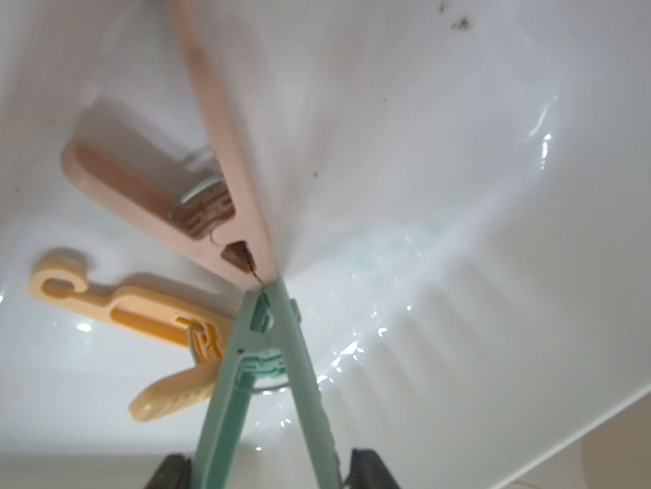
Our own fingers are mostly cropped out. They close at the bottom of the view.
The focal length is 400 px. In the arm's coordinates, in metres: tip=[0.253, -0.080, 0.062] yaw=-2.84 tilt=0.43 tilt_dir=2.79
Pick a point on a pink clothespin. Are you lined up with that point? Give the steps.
Pink clothespin: at (209, 225)
Spot straight below the gripper: (245, 387)
Gap right in the image ≈ -0.002 m
Gap up in the image ≈ 0.041 m
Image right, in the arm's axes = (cos(yaw), sin(yaw)) = (cos(-2.84), sin(-2.84)) = (-0.955, -0.297)
Image up, in the arm's axes = (-sin(yaw), cos(yaw)) = (0.297, -0.955)
Move = gap right × image right + gap up × image up = -0.002 × (-0.955, -0.297) + 0.041 × (0.297, -0.955) = (0.014, -0.039) m
Target = tip + move = (0.253, -0.080) + (0.014, -0.039) = (0.267, -0.119) m
Length of the move = √(0.014² + (-0.039)²) = 0.041 m
Lined up (within 0.02 m)? 0.041 ≥ 0.02, so no
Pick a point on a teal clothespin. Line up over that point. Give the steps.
Teal clothespin: at (265, 347)
Spot straight below the gripper: (245, 387)
Gap right in the image ≈ 0.007 m
Gap up in the image ≈ 0.012 m
Image right, in the arm's axes = (cos(yaw), sin(yaw)) = (cos(-2.84), sin(-2.84)) = (-0.955, -0.297)
Image up, in the arm's axes = (-sin(yaw), cos(yaw)) = (0.297, -0.955)
Move = gap right × image right + gap up × image up = 0.007 × (-0.955, -0.297) + 0.012 × (0.297, -0.955) = (-0.003, -0.014) m
Target = tip + move = (0.253, -0.080) + (-0.003, -0.014) = (0.250, -0.094) m
Length of the move = √((-0.003)² + (-0.014)²) = 0.014 m
Already lined up (within 0.02 m)? 0.014 < 0.02, so yes
